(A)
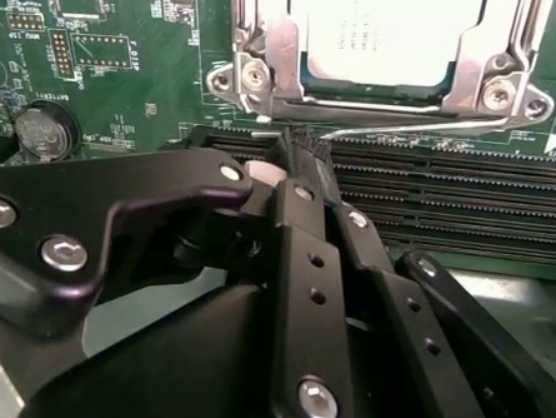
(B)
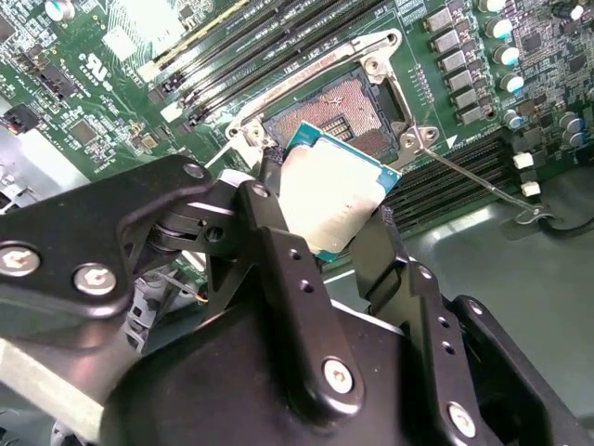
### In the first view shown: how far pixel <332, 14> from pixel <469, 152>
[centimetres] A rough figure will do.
Just about 6 centimeters.

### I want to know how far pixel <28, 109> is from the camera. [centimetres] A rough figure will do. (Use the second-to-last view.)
17 centimeters from the camera.

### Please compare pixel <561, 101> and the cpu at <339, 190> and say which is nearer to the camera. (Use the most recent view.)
The closer one is the cpu at <339, 190>.

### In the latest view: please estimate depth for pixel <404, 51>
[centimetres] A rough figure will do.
It's 18 centimeters away.

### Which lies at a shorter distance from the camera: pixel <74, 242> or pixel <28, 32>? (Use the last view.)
That would be pixel <74, 242>.

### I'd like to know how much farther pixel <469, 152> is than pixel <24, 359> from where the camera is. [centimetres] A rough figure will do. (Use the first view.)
By about 9 centimeters.

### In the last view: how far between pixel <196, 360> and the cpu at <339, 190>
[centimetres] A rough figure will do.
About 10 centimeters apart.

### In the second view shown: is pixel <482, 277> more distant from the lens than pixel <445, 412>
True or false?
True.

